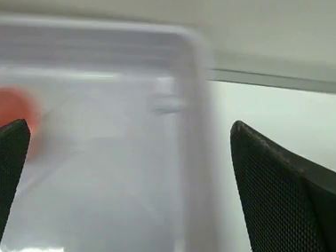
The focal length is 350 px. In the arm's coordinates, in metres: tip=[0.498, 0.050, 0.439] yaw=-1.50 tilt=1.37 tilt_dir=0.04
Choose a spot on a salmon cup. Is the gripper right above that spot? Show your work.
Salmon cup: at (3, 114)
Going straight down, the gripper lands at: (96, 227)
Offset right in the image ≈ -0.133 m
Offset up in the image ≈ 0.127 m
Image right, in the arm's axes = (cos(yaw), sin(yaw)) = (cos(-1.50), sin(-1.50)) = (0.071, -0.997)
Image up, in the arm's axes = (-sin(yaw), cos(yaw)) = (0.997, 0.071)
Move = offset right × image right + offset up × image up = -0.133 × (0.071, -0.997) + 0.127 × (0.997, 0.071) = (0.117, 0.142) m
New position = tip + move = (0.498, 0.050) + (0.117, 0.142) = (0.615, 0.192) m
Distance to move = √(0.117² + 0.142²) = 0.184 m
Lined up (within 0.02 m)? 0.184 ≥ 0.02, so no
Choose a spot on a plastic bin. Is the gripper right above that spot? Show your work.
Plastic bin: at (71, 24)
Going straight down, the gripper lands at: (96, 227)
Offset right in the image ≈ -0.060 m
Offset up in the image ≈ 0.276 m
Image right, in the arm's axes = (cos(yaw), sin(yaw)) = (cos(-1.50), sin(-1.50)) = (0.071, -0.997)
Image up, in the arm's axes = (-sin(yaw), cos(yaw)) = (0.997, 0.071)
Move = offset right × image right + offset up × image up = -0.060 × (0.071, -0.997) + 0.276 × (0.997, 0.071) = (0.271, 0.079) m
New position = tip + move = (0.498, 0.050) + (0.271, 0.079) = (0.769, 0.129) m
Distance to move = √(0.271² + 0.079²) = 0.282 m
Lined up (within 0.02 m)? 0.282 ≥ 0.02, so no
